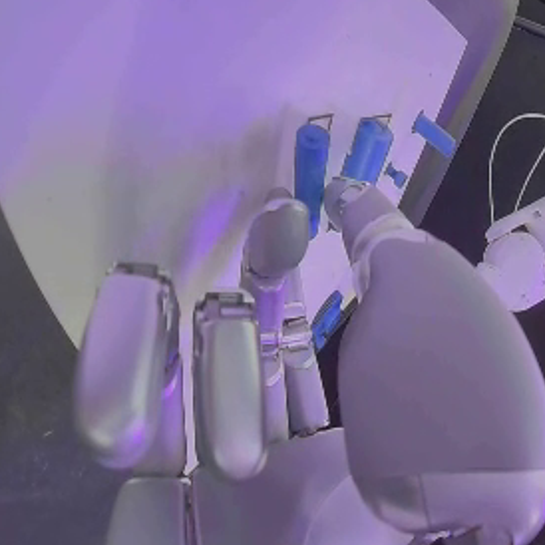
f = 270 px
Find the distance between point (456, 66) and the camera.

23.5 centimeters

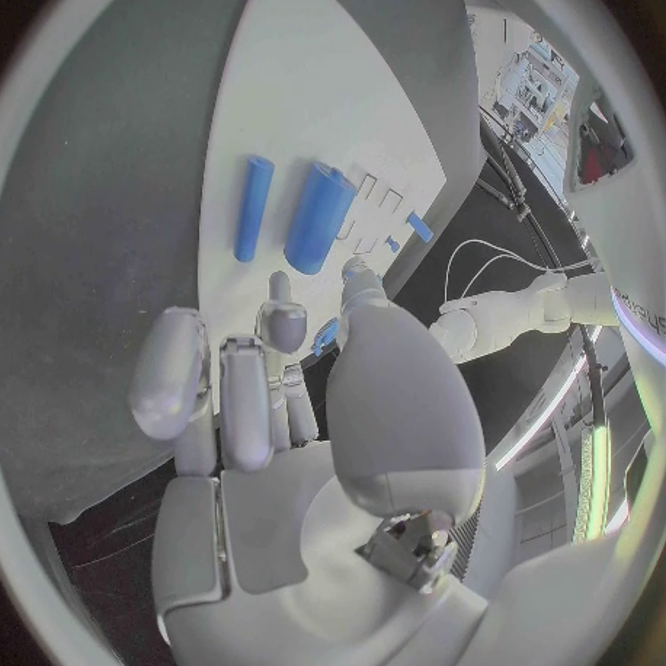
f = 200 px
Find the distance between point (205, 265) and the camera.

10.5 centimeters

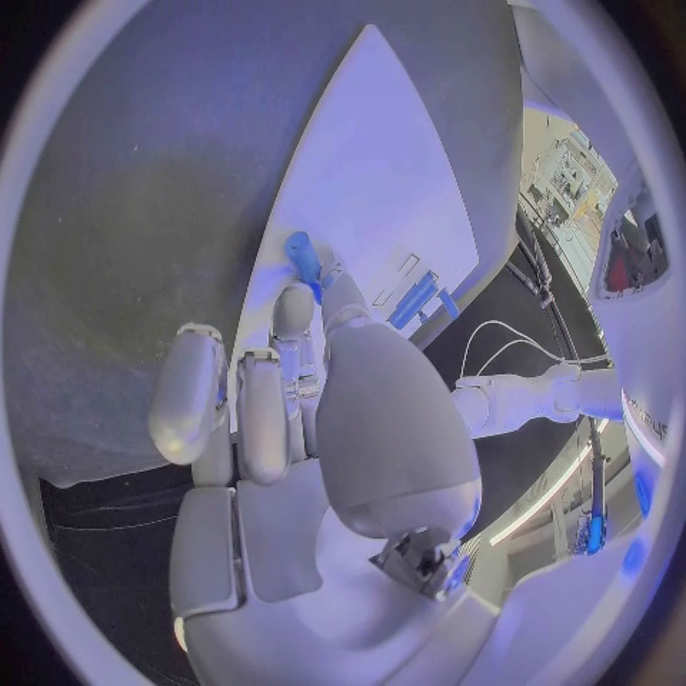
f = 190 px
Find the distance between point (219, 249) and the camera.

8.6 centimeters

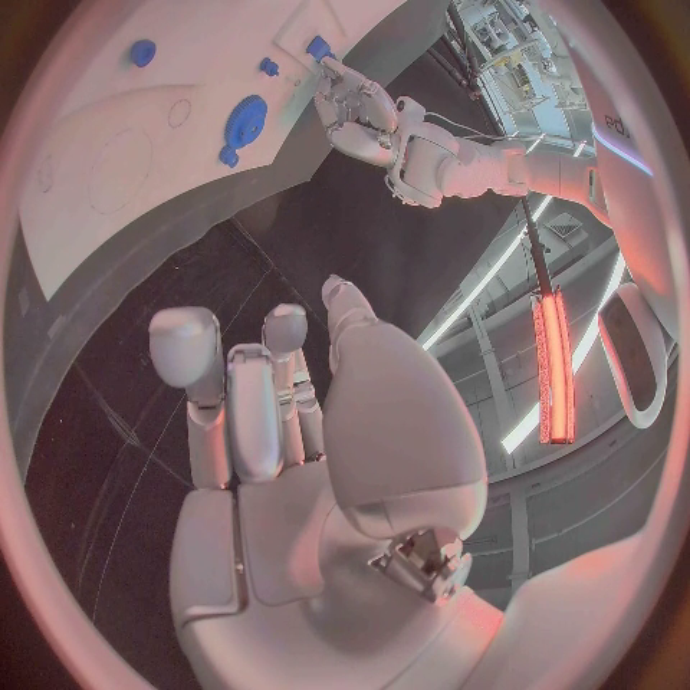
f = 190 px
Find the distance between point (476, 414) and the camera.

207.1 centimeters

